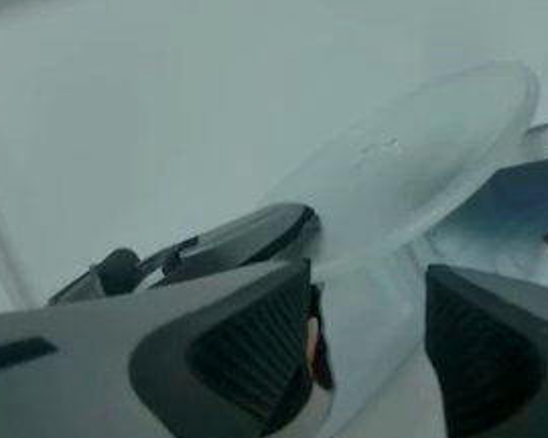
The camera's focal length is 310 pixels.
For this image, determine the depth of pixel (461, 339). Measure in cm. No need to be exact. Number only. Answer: 9
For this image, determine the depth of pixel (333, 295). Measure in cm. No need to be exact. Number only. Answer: 39
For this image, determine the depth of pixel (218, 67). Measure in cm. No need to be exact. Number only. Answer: 59
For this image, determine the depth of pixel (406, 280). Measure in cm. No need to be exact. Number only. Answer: 41
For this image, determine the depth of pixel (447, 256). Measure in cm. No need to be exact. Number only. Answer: 44
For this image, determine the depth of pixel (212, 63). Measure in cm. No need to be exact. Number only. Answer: 59
